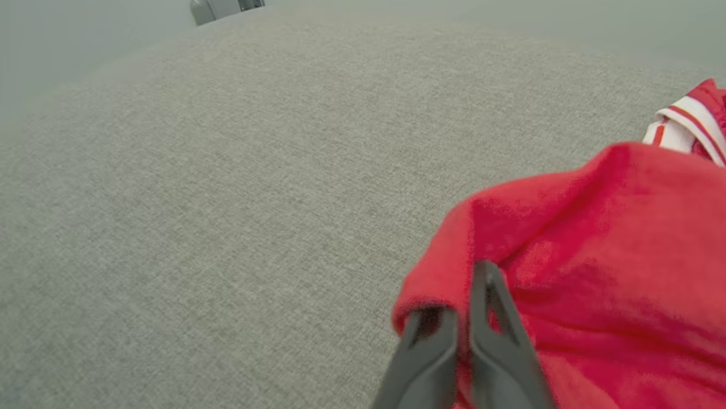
**Quick one: depth of the spot at (102, 16)? Answer in a sentence.**
Along the camera's viewing axis, the spot at (102, 16) is 932 mm out.

**Say how far the spot at (530, 268) is from the spot at (548, 230). Answer in a sentence.**
Measured point to point, the spot at (530, 268) and the spot at (548, 230) are 10 mm apart.

**Estimate how far the spot at (248, 175) lies from the spot at (547, 249) in the physical scene. Answer in a sentence.**
The actual distance between the spot at (547, 249) and the spot at (248, 175) is close to 186 mm.

**Can you tell how far the spot at (548, 230) is from the camera? Answer in a sentence.**
The spot at (548, 230) is at a depth of 107 mm.

**Say which is nearer to the lens: the spot at (547, 249) or the spot at (248, 175). Answer in a sentence.**
Between the spot at (547, 249) and the spot at (248, 175), the lens is nearest to the spot at (547, 249).

